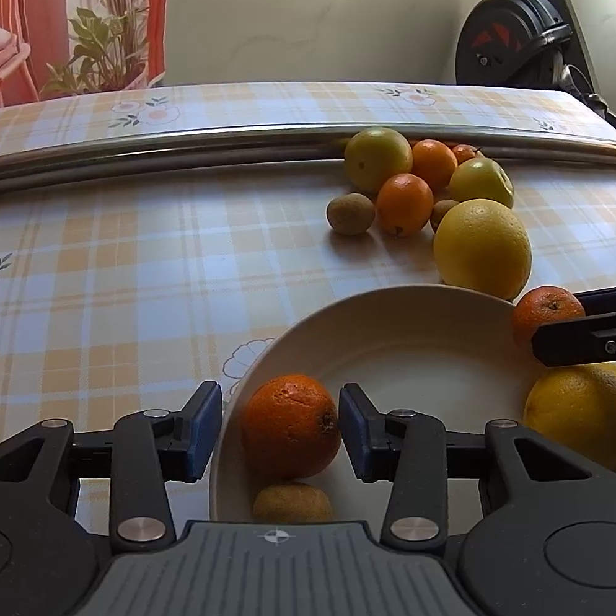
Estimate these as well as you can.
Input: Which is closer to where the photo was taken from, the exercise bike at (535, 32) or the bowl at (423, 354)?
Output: the bowl
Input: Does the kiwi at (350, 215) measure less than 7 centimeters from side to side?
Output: yes
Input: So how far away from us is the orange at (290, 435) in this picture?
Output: roughly 15 centimeters
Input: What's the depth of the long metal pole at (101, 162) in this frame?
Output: roughly 30 centimeters
